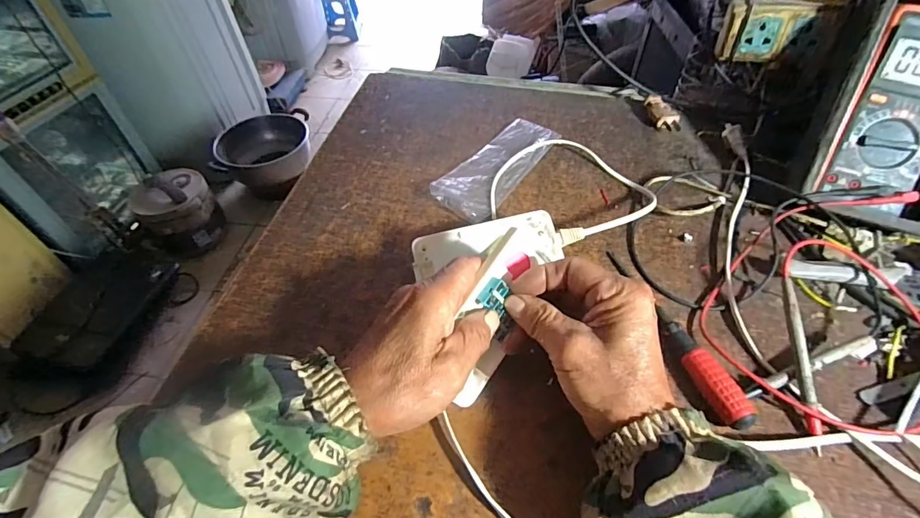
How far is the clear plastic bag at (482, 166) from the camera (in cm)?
49.0
